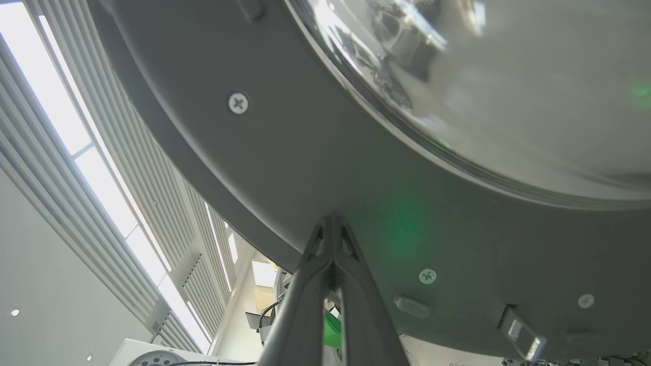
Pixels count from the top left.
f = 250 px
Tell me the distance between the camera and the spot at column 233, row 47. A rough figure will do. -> About 4 inches
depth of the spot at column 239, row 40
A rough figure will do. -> About 4 inches
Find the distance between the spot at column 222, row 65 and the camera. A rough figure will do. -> About 4 inches
